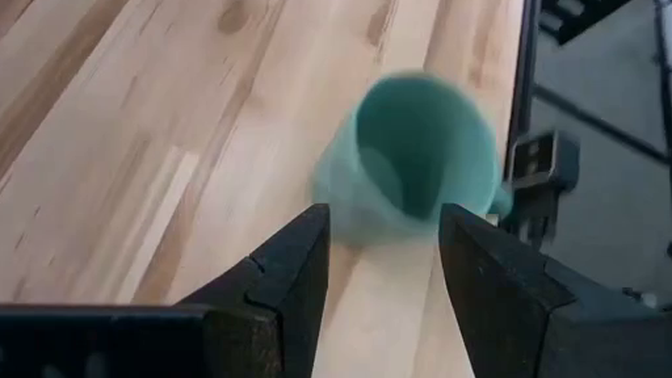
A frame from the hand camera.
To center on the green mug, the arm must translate right.
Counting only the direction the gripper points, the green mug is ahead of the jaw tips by 17 cm.
